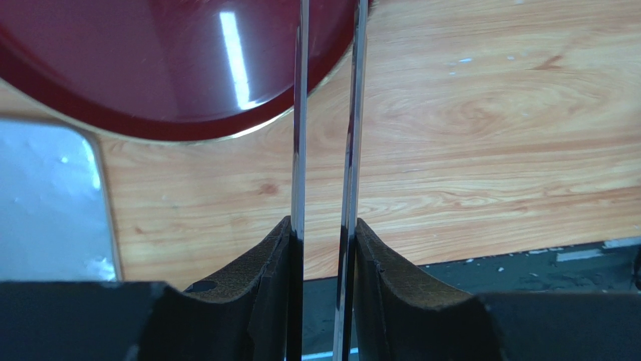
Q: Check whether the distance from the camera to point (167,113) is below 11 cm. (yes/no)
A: No
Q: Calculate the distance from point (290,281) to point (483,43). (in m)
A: 0.248 m
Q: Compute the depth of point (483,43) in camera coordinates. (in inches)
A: 10.1 in
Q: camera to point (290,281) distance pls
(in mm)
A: 112 mm
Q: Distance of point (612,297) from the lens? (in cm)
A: 3.3 cm
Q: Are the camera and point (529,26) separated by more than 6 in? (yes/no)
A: Yes
